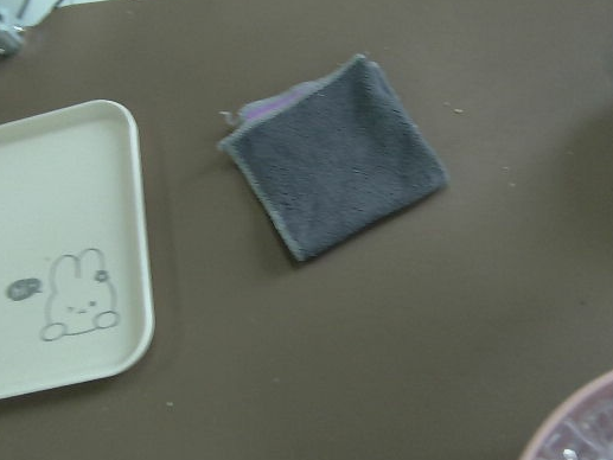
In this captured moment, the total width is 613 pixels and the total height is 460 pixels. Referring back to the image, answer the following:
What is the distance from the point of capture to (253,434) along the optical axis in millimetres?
350

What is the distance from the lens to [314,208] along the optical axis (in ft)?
1.250

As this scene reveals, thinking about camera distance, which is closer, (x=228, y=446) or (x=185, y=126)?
(x=228, y=446)

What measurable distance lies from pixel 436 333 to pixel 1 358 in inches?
12.16

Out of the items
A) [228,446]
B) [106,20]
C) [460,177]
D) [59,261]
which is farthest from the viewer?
[106,20]

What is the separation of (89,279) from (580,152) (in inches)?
14.20

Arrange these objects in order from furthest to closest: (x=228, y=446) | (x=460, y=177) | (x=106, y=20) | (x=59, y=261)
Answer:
1. (x=106, y=20)
2. (x=59, y=261)
3. (x=460, y=177)
4. (x=228, y=446)

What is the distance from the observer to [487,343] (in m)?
0.339

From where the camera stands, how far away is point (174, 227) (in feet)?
1.351

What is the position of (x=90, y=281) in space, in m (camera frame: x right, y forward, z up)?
(-0.158, 0.410, -0.038)

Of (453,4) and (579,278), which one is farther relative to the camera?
(453,4)

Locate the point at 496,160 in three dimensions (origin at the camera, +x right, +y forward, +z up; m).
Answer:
(0.133, 0.378, 0.049)

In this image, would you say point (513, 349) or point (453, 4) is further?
point (453, 4)

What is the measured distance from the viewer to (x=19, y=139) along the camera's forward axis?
0.469 m

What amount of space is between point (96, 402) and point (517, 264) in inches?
11.66

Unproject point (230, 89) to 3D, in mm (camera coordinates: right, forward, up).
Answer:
(-61, 444, 113)

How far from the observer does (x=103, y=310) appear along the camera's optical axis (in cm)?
40.0

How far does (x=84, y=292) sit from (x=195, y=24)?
0.241 meters

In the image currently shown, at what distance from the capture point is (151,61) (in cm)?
47.1

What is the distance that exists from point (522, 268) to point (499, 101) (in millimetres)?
126

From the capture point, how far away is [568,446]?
0.845 ft

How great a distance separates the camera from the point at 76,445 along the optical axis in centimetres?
37.2

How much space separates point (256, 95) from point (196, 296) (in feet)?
0.544
